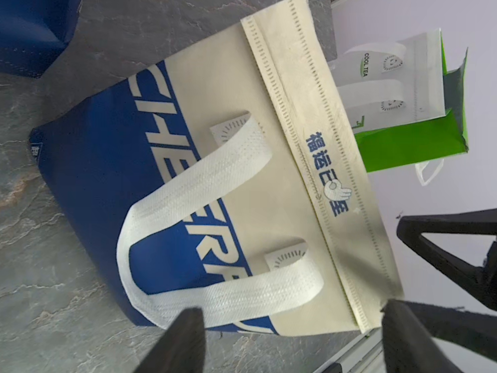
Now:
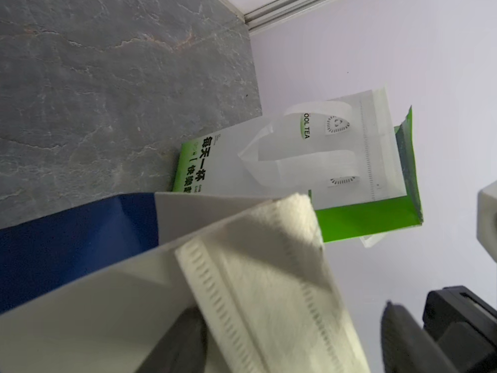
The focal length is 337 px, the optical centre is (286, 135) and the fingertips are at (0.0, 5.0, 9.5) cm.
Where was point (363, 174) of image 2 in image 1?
[410, 101]
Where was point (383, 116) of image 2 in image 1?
[434, 54]
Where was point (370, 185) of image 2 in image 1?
[415, 109]
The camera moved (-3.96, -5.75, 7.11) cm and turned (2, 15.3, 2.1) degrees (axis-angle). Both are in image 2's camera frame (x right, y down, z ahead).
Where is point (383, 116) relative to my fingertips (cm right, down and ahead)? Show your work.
Same point in image 1: (434, 54)
Lens distortion: small
Without the rotation = (434, 54) rotated by (-2, -15.3, -2.1) degrees = (333, 68)
Shift in x = 333 − 383 = -50 px
Pixels from centre = 333 − 286 = 47 px
Depth = (focal length × move right − pixels from centre × move ahead) ÷ shift = (337 × (-3.96) − 47 × 7.11) ÷ (-50) = (-1334.52 − 334.17) ÷ (-50) = -1668.69 ÷ (-50) = 33.4 cm
Right of the camera ≈ 9.6 cm
Down from the camera ≈ -1.7 cm
Offset = (right, down, depth) − fingertips = (9.6, -1.7, 33.4) − (0.0, 5.0, 9.5) = (9.6, -6.7, 23.9) cm
Between the fingers? no
